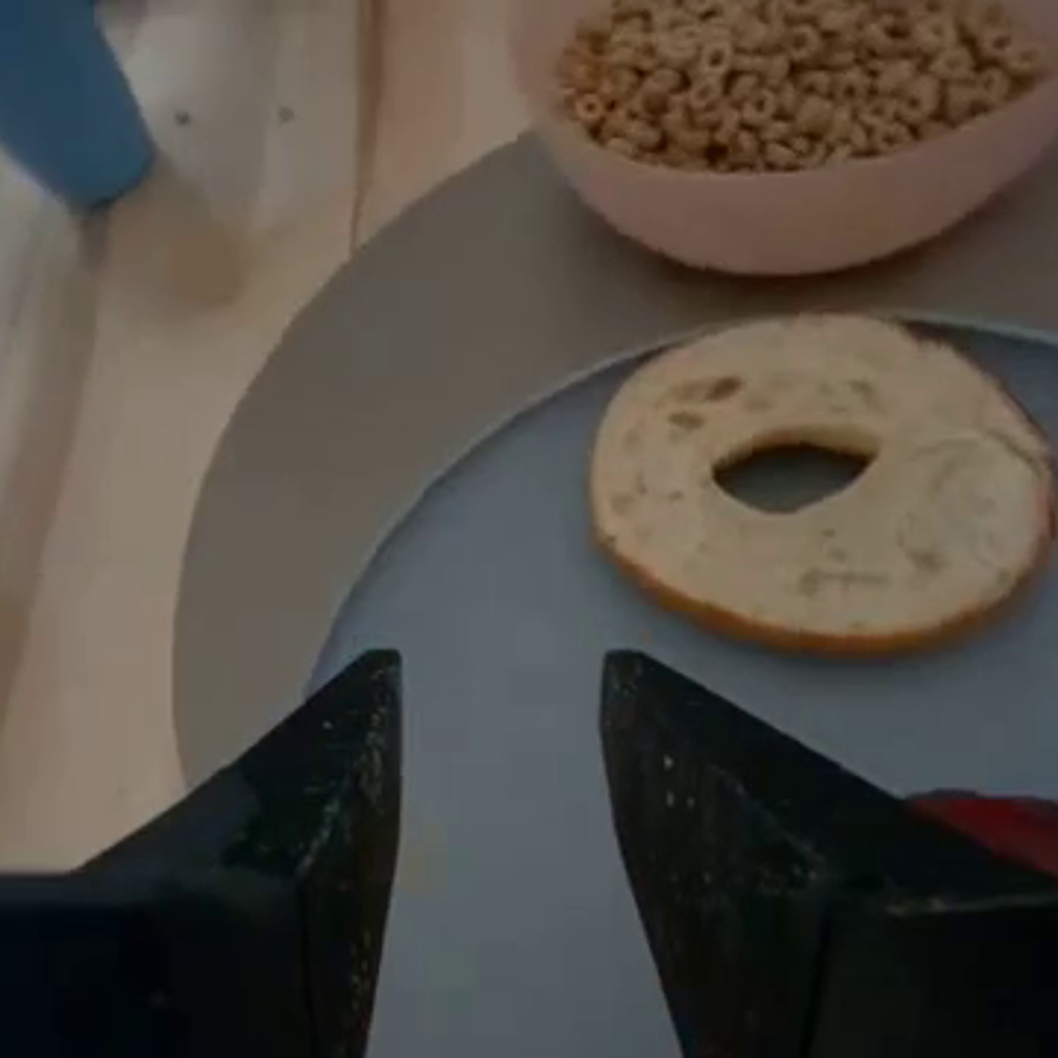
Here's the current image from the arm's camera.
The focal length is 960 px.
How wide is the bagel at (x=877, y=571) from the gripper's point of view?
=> About 11.1 centimeters.
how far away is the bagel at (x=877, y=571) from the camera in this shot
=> About 22.6 centimeters.
